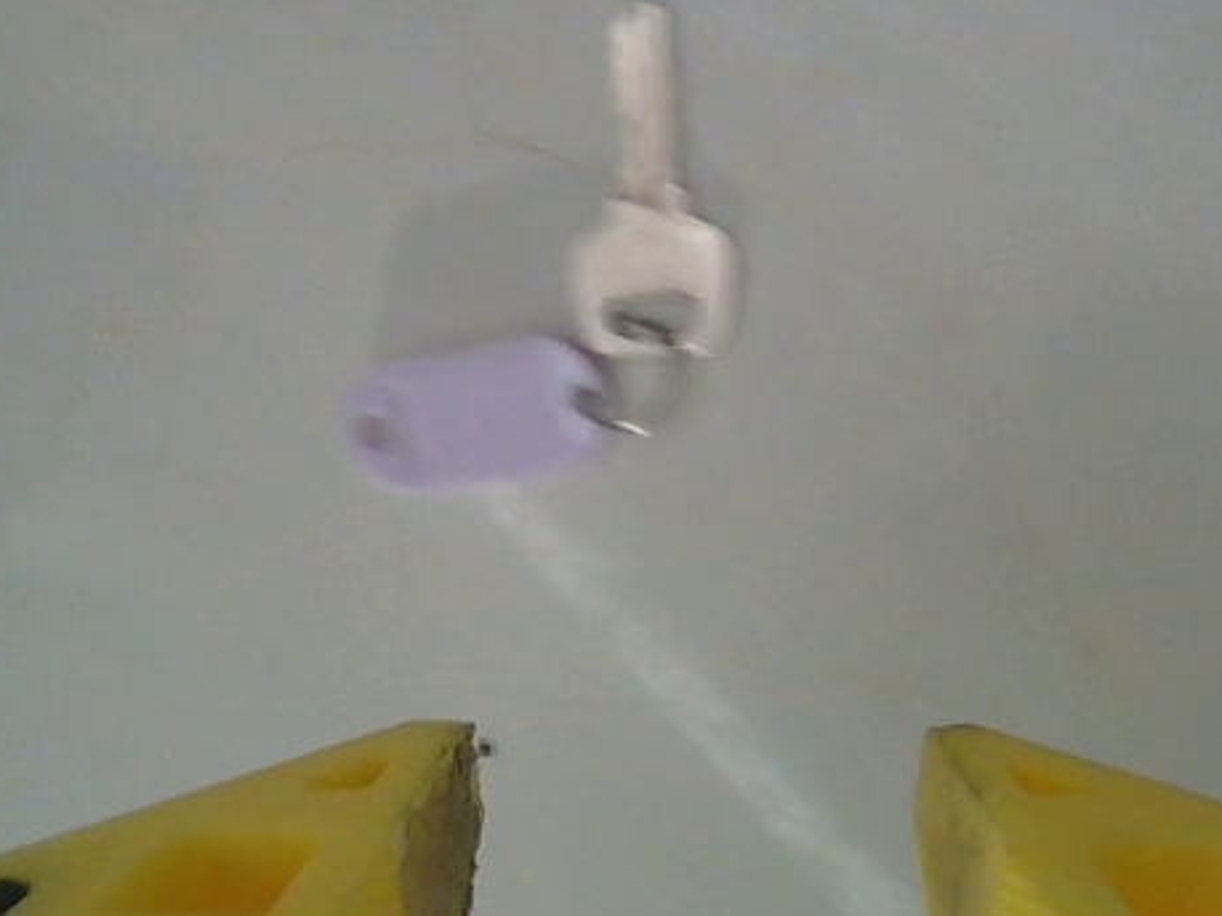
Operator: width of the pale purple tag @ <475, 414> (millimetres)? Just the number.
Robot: 21
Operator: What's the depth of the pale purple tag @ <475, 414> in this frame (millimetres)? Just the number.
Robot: 171
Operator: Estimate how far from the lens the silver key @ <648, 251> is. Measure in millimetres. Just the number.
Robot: 159
